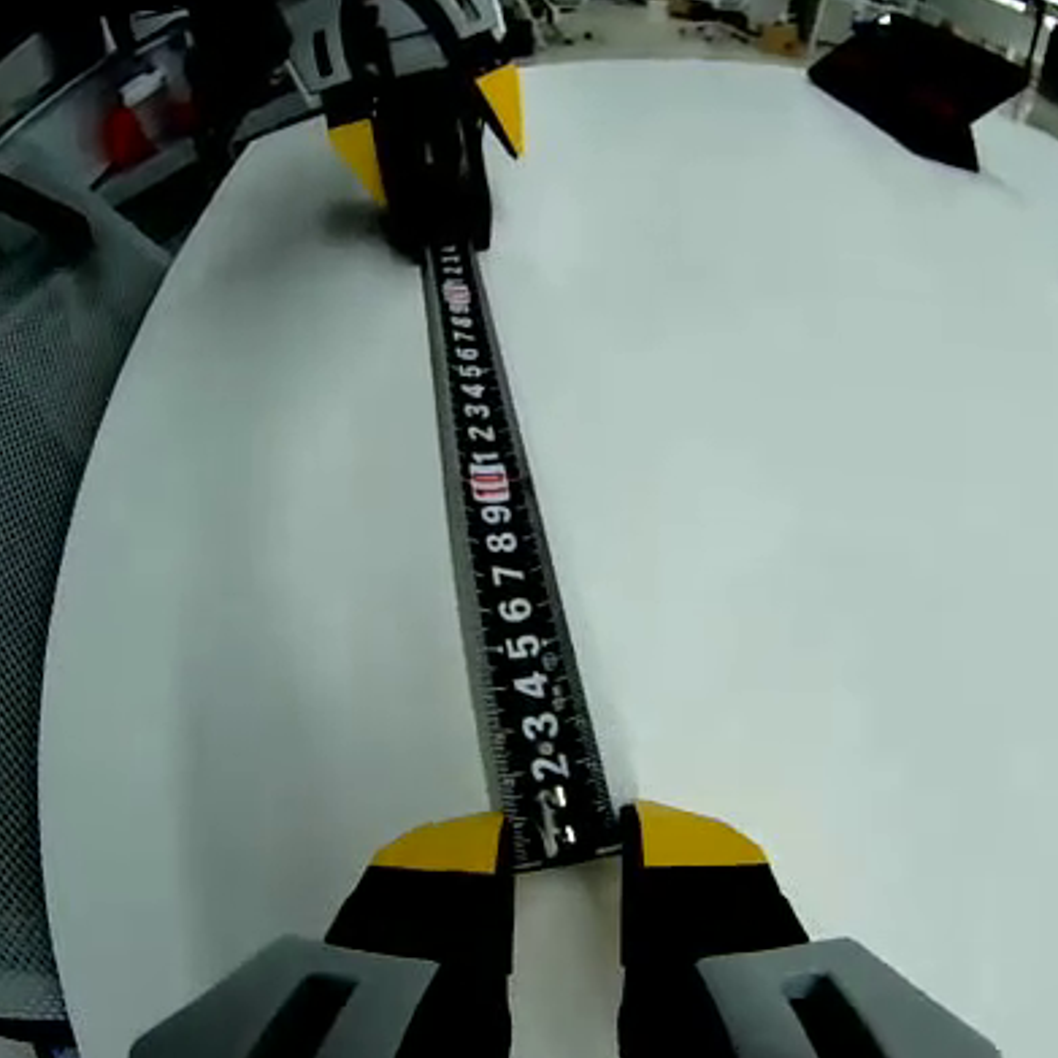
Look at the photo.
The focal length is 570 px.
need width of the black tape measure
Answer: 1.0 inches.
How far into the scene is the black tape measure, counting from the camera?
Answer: 4.9 inches.
